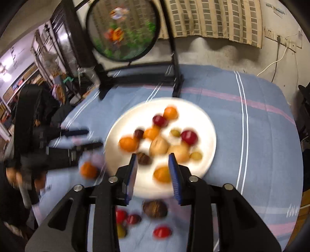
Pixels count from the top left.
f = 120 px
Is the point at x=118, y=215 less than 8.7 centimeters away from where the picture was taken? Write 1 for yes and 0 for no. 0
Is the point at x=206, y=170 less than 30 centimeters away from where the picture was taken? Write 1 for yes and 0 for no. 1
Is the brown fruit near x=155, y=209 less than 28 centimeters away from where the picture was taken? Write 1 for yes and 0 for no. 1
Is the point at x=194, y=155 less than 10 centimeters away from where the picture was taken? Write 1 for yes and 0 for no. 0
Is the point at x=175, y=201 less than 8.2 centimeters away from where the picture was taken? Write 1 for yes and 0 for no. 0
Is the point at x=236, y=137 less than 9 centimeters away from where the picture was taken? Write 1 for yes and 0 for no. 0
